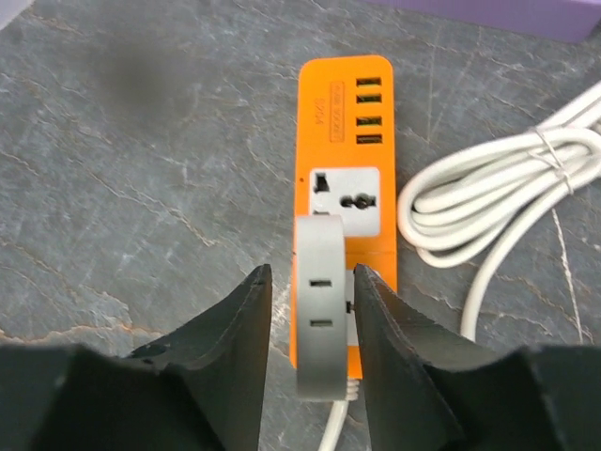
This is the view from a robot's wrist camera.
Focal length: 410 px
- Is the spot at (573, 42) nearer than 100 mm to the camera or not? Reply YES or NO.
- NO
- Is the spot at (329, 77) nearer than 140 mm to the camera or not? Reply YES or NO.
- NO
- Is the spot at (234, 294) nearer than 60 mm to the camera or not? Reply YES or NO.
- NO
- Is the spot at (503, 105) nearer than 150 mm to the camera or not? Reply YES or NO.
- NO
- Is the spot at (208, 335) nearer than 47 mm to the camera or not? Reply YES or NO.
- NO
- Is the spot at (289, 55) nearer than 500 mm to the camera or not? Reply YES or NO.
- YES
